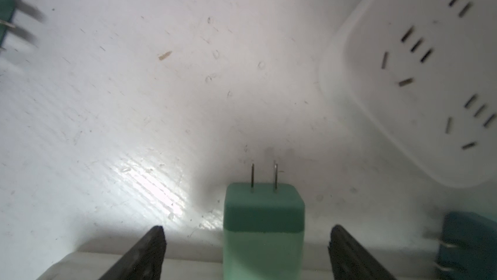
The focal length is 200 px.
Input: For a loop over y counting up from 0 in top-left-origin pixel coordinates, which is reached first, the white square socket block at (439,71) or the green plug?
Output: the white square socket block
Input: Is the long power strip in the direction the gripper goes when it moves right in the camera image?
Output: no
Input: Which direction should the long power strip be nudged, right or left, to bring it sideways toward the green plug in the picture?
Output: right
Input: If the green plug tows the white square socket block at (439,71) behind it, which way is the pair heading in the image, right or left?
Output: left
